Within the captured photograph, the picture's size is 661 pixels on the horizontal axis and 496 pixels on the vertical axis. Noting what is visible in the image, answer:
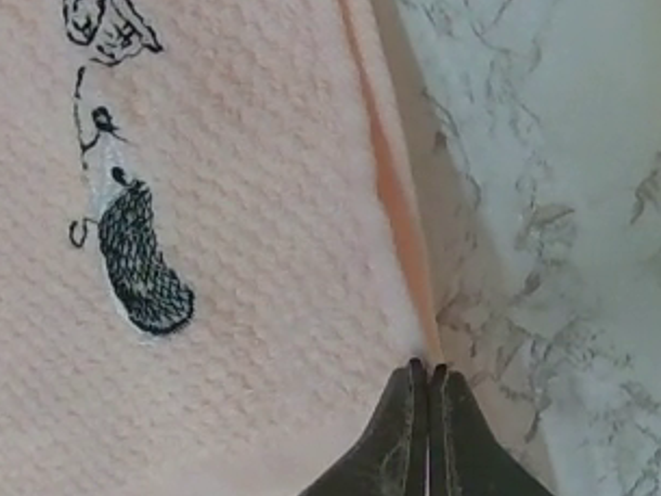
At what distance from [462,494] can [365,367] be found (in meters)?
0.088

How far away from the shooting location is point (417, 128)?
16.4 cm

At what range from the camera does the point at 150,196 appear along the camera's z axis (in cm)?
18.4

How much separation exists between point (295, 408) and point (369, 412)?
0.054 feet

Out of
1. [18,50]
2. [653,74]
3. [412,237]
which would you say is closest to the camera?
[653,74]

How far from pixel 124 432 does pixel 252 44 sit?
9.4 cm

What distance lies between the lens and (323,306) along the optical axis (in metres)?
0.176

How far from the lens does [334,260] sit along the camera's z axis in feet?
0.566

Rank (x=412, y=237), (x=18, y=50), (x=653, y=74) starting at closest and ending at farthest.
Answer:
(x=653, y=74) → (x=412, y=237) → (x=18, y=50)

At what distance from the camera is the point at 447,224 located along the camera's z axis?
16.7cm

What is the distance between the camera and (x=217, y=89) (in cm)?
17.3

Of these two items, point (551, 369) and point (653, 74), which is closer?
point (653, 74)

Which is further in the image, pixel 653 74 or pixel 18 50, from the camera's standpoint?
pixel 18 50

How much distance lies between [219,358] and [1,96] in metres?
0.073

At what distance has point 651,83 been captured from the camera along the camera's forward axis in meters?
0.146

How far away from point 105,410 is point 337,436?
5.7 centimetres

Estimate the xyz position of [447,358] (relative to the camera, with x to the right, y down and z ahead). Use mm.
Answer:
(24, 23, 174)

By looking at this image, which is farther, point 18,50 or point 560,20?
point 18,50

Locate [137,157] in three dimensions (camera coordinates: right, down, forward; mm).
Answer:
(-39, -19, 183)

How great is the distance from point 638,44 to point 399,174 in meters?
0.050

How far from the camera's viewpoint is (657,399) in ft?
0.523

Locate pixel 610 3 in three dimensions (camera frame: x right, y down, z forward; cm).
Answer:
(4.9, -4.3, 14.5)

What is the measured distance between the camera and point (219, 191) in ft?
0.583
